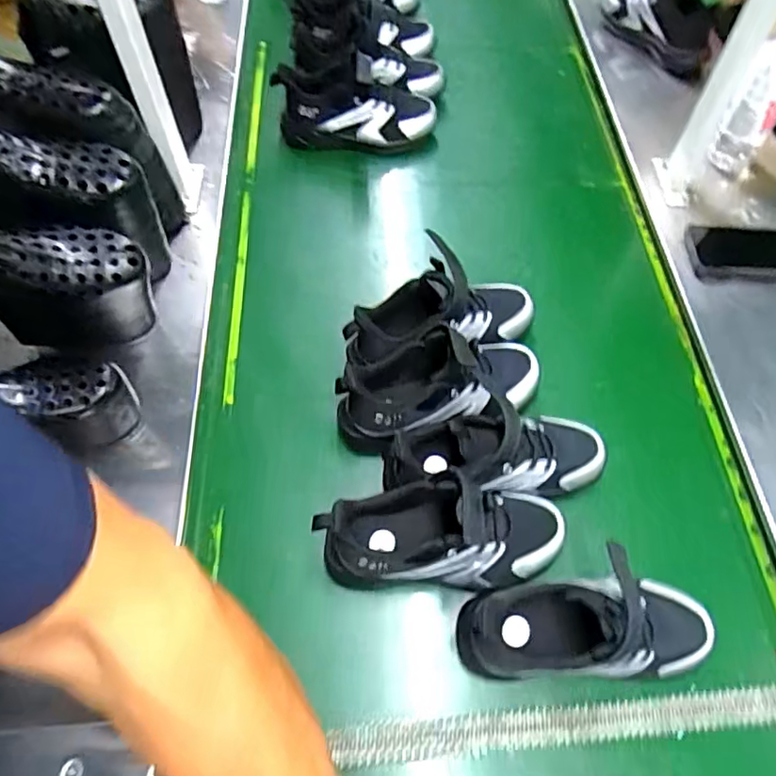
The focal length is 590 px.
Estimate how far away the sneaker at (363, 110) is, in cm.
85.6
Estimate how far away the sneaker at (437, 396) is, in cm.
59.8
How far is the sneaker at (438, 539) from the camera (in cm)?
52.4
